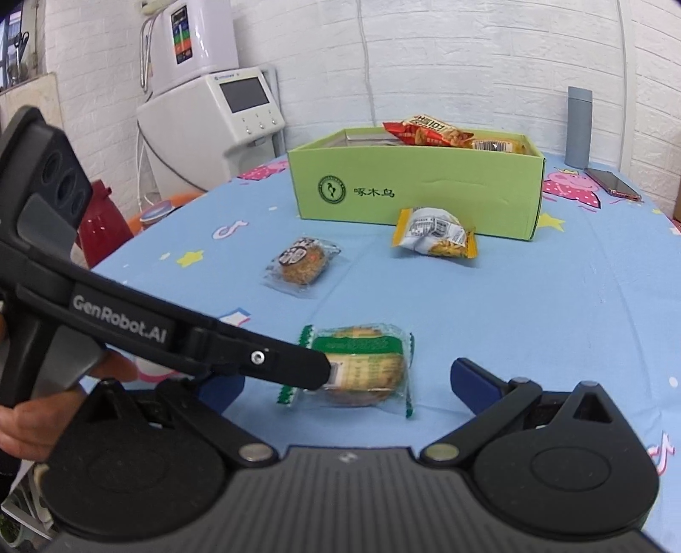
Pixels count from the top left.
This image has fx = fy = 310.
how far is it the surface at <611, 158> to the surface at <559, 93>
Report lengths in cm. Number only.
20.9

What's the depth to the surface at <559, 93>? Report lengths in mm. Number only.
533

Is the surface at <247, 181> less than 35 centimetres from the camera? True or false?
false

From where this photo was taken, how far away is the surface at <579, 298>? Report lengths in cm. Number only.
21.8

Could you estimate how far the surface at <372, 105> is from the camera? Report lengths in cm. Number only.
76.3

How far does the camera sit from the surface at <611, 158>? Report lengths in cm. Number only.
54.7

